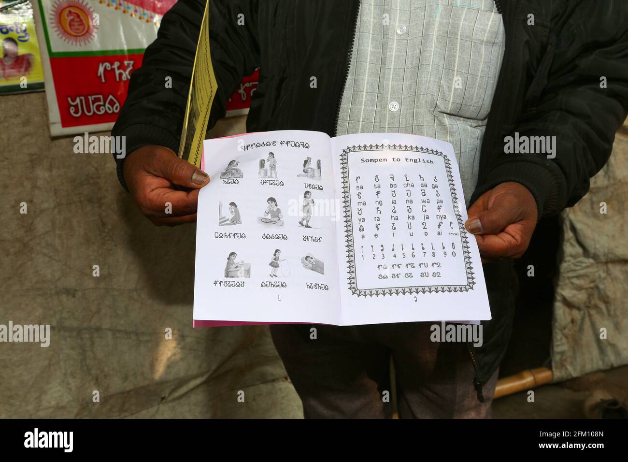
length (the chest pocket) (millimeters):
131
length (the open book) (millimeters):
291
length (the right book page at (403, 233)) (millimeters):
206
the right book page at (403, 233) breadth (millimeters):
139
